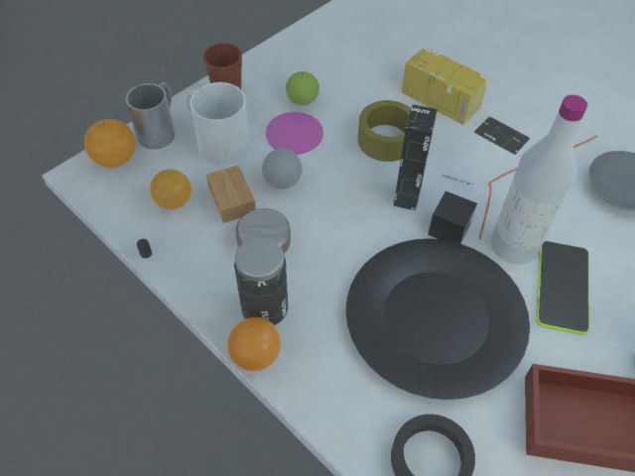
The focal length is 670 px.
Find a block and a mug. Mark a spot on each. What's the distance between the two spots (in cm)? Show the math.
Block: pixel (230, 193), depth ~ 108.2 cm
Mug: pixel (152, 121), depth ~ 112.9 cm
Difference in the image plane ~ 18.6 cm
Depth difference = 112.9 - 108.2 = 4.7 cm
Distance = sqrt(difference in the image plane**2 + depth difference**2) = sqrt(18.6**2 + 4.7**2) = 19.2 cm
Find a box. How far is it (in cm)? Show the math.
Location: (444, 84)
Opposite edges: (404, 65), (482, 104)
Span in the image = sqrt((482 - 404)**2 + (104 - 65)**2) = 87 px
Physical span ~ 15.7 cm
Distance = focal length * physical span / span in the image = 670 * 15.7 / 87 = 120.9 cm
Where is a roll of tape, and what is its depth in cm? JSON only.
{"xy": [379, 118], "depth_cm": 120.6}
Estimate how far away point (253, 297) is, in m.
0.906
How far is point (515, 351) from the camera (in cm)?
94.5
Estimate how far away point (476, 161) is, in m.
1.173
